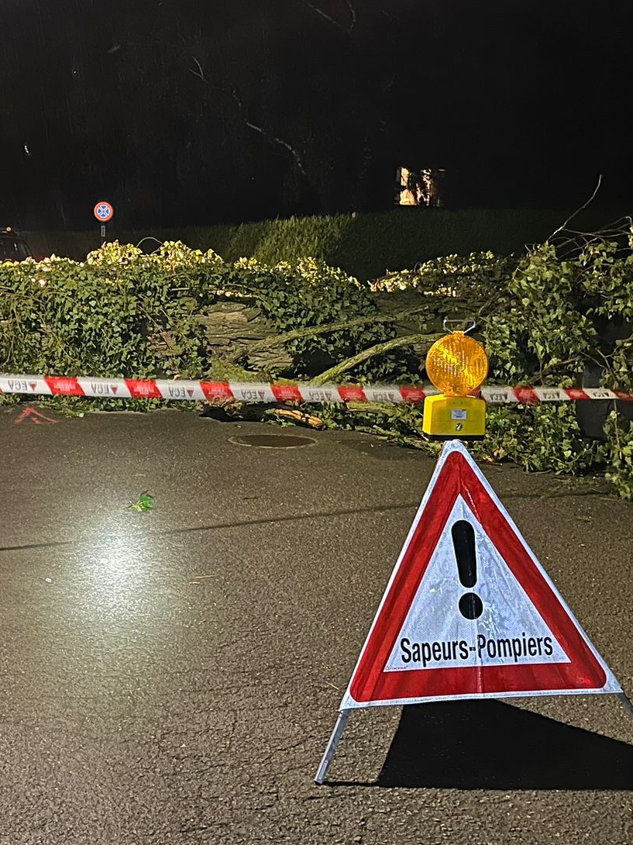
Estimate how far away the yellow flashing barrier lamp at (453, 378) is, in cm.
438.3
